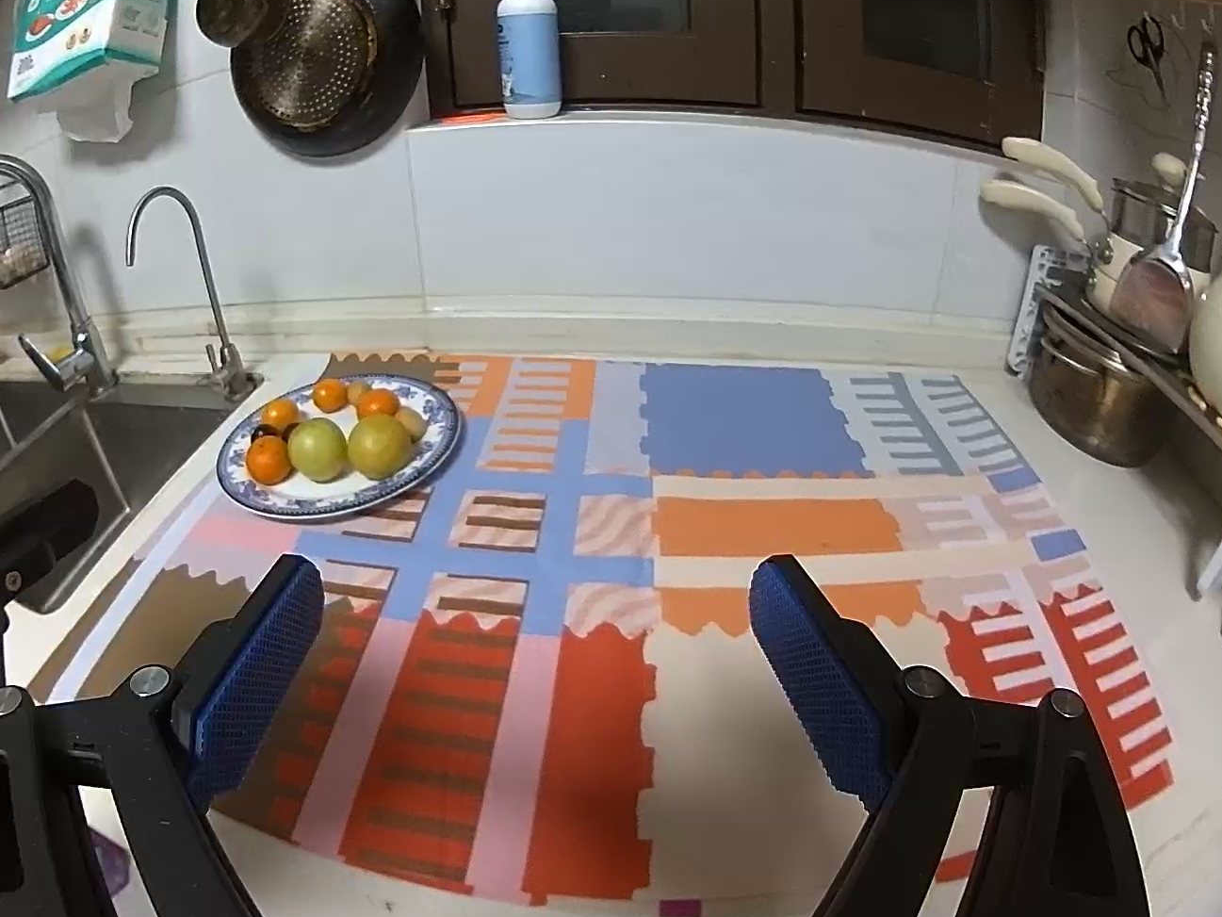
distance from camera to the yellow-green fruit seen at [378, 440] (centimetres) ... 42
the yellow-green fruit seen at [378, 440] span across (centimetres) ... 5
the plate seen at [300, 499] depth from viewpoint (centimetres) ... 41
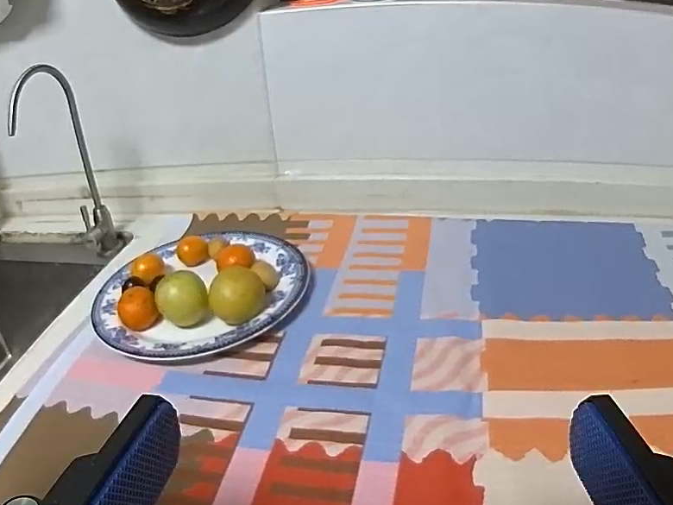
distance from camera to the plate seen at [158, 344] (centimetres) ... 42
the yellow-green fruit seen at [235, 293] depth from viewpoint (centimetres) ... 43
